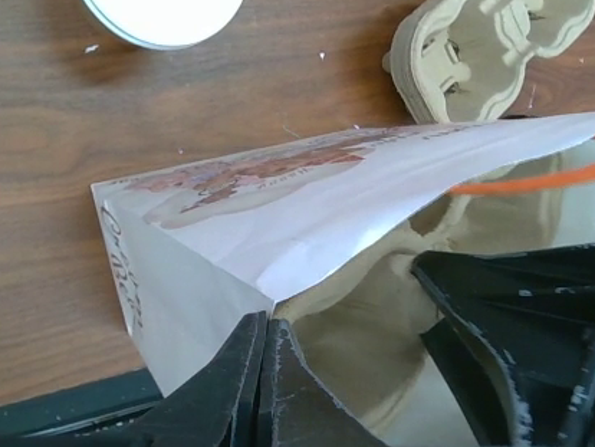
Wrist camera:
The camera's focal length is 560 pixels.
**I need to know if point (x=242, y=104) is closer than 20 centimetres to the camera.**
No.

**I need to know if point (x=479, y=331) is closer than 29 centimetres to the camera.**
Yes.

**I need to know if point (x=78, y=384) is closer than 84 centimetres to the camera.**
Yes.

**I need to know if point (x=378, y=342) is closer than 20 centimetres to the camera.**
No.

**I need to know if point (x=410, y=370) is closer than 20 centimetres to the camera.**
No.

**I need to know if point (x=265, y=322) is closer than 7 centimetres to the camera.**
No.

